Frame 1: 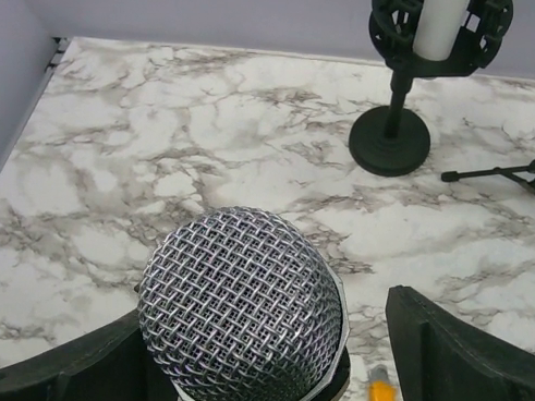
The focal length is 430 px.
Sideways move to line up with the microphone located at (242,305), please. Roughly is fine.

Left: 10 millimetres

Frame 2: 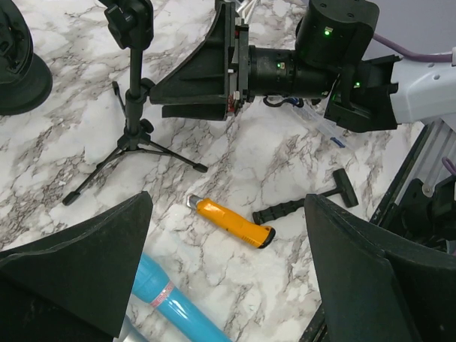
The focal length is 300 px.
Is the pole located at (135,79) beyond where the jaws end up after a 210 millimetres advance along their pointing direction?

No

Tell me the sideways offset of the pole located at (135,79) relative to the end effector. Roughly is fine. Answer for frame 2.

Left: 93 millimetres

